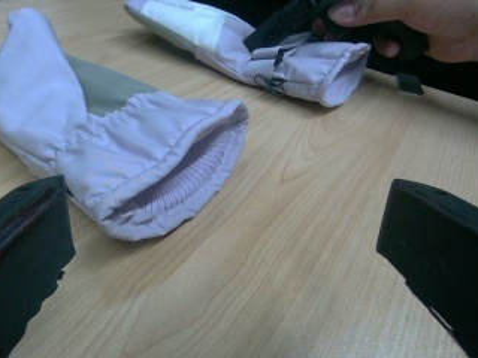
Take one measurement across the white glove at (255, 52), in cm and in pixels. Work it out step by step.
Real size ≈ 21.3 cm
Opposite edges: (145, 26), (360, 78)
Apparent size = √((360 - 145)² + (78 - 26)²) = 221 px
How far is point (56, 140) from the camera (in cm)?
16.0
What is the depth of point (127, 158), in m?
0.153
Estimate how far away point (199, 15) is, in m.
0.314
